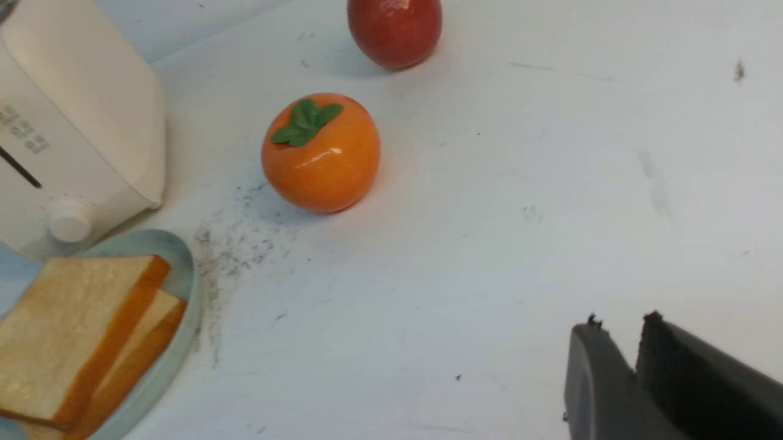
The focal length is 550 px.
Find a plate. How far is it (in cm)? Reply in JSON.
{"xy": [150, 242], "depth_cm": 43.8}
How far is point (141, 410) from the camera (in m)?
0.34
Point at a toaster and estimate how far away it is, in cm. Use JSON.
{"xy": [82, 106], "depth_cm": 41.4}
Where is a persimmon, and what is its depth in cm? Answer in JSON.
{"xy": [322, 141], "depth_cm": 35.9}
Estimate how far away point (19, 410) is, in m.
0.33
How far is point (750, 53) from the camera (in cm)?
34.7
